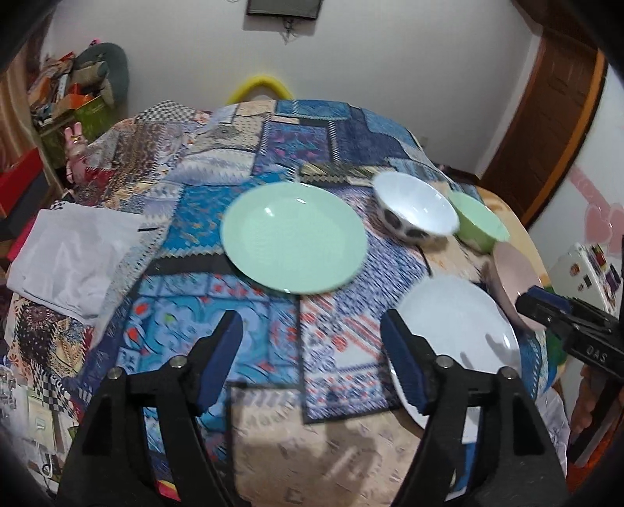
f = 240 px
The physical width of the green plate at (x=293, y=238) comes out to 18 centimeters.
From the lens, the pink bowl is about 30 centimeters away.
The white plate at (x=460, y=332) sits 23 centimeters from the camera.
